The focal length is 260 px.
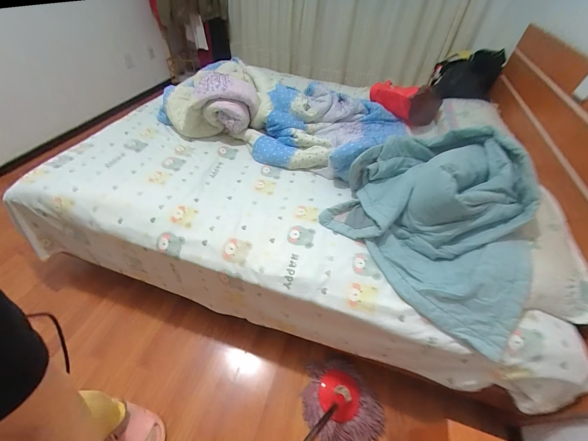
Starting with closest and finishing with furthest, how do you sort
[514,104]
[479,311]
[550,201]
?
[479,311]
[550,201]
[514,104]

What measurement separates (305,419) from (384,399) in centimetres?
36.8

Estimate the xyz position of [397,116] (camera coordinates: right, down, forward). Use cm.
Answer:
(59.0, -59.2, 147.5)

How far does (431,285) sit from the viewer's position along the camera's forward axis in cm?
76.5

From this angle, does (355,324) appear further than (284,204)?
No

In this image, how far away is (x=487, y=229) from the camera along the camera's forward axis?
81.3 centimetres

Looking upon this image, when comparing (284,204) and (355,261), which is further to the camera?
(284,204)

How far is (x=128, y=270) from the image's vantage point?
1085mm

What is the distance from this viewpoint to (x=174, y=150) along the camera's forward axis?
1.26 m

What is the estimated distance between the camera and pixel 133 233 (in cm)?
89.8

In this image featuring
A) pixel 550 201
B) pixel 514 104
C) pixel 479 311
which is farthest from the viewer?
pixel 514 104

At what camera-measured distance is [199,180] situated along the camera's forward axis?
1.12 metres

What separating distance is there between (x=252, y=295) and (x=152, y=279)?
46.4 centimetres

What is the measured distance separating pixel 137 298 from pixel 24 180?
67.2 cm

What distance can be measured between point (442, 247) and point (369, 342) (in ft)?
1.29

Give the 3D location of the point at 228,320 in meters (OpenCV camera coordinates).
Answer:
(-0.301, 0.459, 1.195)

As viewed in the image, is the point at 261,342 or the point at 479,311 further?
the point at 261,342

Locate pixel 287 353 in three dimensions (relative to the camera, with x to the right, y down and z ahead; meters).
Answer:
(-0.027, 0.573, 1.114)

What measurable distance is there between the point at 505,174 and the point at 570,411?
0.73 metres

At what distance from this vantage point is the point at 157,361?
3.624ft

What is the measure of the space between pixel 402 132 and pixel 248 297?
1.26m

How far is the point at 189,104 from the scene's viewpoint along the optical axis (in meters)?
1.25

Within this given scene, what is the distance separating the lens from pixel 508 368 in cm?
71.7
